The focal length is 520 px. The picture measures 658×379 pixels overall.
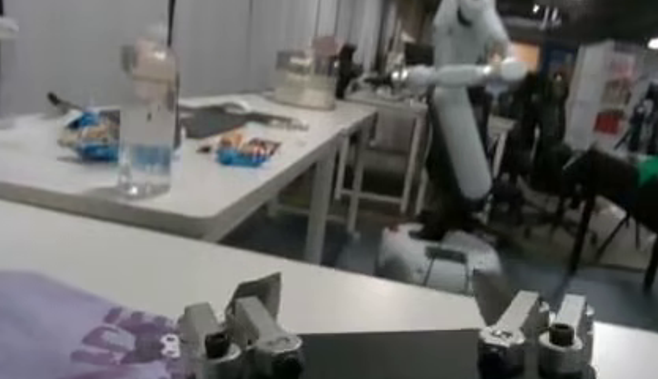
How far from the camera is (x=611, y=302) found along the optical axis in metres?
2.612

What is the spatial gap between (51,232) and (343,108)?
201.5cm

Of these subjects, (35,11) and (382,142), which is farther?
(382,142)

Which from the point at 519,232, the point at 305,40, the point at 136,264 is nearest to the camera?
the point at 136,264

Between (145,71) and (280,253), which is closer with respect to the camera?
(145,71)

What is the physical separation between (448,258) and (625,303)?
46.78 inches

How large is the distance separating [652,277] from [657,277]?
0.824 ft

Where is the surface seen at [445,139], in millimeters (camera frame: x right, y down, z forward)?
(495, -209, 2173)

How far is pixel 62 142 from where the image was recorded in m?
0.963

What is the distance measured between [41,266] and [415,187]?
12.325ft

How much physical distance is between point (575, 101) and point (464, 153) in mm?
3257

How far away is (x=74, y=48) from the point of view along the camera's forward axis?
2425 millimetres

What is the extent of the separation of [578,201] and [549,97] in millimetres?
812

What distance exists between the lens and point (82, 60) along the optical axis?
248.4 cm

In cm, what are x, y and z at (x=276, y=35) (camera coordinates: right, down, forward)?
(-45.3, -138.4, 485.3)

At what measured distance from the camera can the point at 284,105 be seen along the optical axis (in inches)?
89.99

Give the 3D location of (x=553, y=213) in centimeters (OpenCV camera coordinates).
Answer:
(165.5, 18.0, 369.2)

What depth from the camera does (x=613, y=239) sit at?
3.411 metres

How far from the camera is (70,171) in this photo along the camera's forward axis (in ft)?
2.672

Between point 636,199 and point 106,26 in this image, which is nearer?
point 636,199

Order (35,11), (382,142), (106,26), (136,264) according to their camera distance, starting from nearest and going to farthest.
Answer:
(136,264) → (35,11) → (106,26) → (382,142)

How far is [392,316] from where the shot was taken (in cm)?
48.2

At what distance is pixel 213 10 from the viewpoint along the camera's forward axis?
3618mm
